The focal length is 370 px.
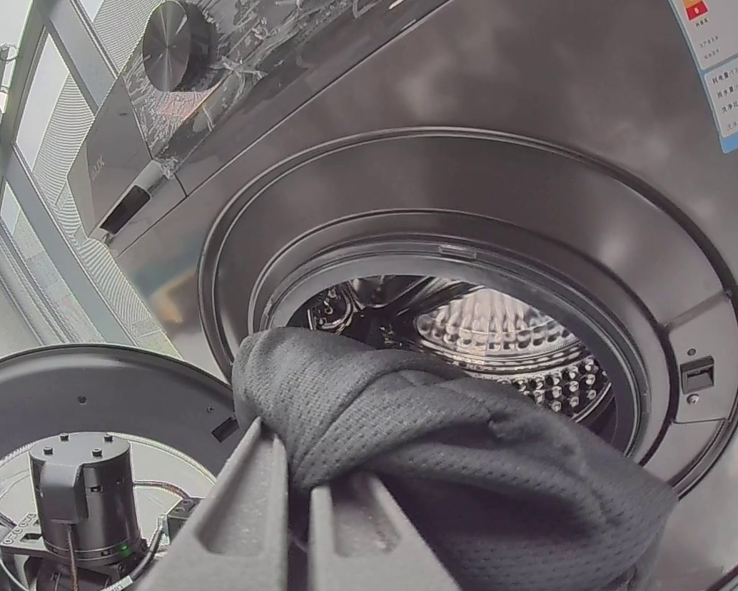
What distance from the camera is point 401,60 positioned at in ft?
0.501

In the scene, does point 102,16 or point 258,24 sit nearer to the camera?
point 258,24

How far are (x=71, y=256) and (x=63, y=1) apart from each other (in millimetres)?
1734

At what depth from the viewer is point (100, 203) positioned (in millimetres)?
303

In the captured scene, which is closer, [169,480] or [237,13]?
[237,13]

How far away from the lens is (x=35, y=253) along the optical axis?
242.3 centimetres

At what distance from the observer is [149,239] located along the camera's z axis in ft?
1.037

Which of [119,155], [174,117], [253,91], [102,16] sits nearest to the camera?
[253,91]

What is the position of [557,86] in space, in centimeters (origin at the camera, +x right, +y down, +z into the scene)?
(8.6, -8.5, 13.9)

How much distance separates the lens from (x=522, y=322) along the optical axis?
0.568 m

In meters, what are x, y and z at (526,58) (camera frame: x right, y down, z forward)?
(0.073, -0.097, 0.136)

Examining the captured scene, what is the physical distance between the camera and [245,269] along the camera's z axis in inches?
11.53

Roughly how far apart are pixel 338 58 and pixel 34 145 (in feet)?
8.792

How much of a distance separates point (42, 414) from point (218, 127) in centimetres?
31.4

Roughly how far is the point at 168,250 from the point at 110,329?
258.4 cm

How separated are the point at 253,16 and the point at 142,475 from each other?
39.1cm

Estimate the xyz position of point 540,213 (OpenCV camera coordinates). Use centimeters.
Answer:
(8.9, -3.9, 18.4)

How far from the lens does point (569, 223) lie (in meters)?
0.182

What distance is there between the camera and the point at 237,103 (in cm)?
19.0

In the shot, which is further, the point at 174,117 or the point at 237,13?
the point at 174,117

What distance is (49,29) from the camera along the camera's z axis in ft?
2.926

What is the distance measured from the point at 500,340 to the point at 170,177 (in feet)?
1.680

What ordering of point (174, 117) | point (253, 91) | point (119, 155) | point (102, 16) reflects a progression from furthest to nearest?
point (102, 16)
point (119, 155)
point (174, 117)
point (253, 91)
